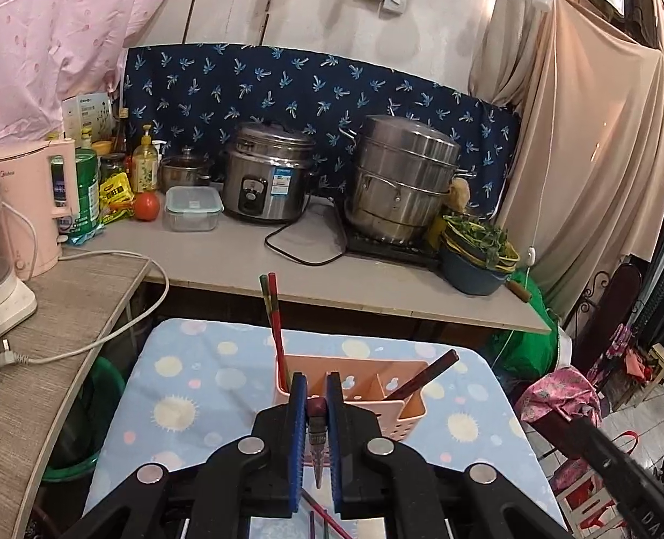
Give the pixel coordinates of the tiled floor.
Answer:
[620,420]

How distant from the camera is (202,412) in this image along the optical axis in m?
0.406

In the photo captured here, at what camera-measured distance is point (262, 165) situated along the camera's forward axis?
2.645ft

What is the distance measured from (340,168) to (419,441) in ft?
3.113

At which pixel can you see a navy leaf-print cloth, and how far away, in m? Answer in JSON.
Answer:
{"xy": [294, 87], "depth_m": 0.958}

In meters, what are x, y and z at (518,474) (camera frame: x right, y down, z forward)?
(0.310, 0.324, 0.395)

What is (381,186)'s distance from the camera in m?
0.799

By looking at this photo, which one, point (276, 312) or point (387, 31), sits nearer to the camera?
point (276, 312)

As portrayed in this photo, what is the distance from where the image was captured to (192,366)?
1.561 feet

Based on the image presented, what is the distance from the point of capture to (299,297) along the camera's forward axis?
0.652 meters

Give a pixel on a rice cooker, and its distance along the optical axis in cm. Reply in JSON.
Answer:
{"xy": [265, 174], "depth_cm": 81.6}

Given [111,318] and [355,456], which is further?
[111,318]

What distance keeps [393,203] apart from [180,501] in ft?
2.649

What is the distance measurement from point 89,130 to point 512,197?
4.492 feet

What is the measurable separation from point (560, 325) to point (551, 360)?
28.7 centimetres

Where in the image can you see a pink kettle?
(37, 205)

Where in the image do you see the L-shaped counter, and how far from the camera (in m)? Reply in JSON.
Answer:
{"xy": [230, 252], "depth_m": 0.735}

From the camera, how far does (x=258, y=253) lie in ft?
2.488

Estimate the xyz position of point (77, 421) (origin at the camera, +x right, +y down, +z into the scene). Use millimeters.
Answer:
(-499, 290, 452)

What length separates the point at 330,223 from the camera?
3.383 feet

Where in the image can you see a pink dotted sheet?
[9, 53]

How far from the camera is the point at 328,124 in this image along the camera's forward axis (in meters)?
1.042

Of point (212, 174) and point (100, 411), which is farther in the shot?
point (212, 174)
